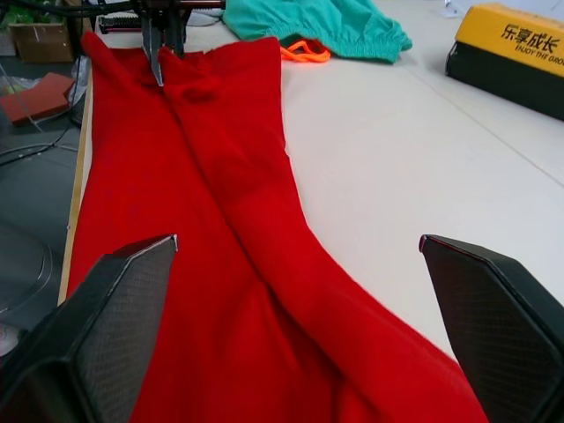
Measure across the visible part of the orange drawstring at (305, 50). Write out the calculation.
Real size ≈ 2.8 cm
Opposite edges: (305, 40), (305, 62)
Apparent size = 62 − 40 = 22 px
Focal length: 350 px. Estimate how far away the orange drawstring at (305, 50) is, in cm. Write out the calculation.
Distance = focal length × real size / apparent size = 350 × 2.8 / 22 = 44.5 cm
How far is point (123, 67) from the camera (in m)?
0.311
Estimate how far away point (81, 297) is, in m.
0.063
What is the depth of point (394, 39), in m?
0.470
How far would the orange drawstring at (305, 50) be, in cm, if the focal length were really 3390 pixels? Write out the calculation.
Distance = focal length × real size / apparent size = 3390 × 2.8 / 22 = 431.5 cm
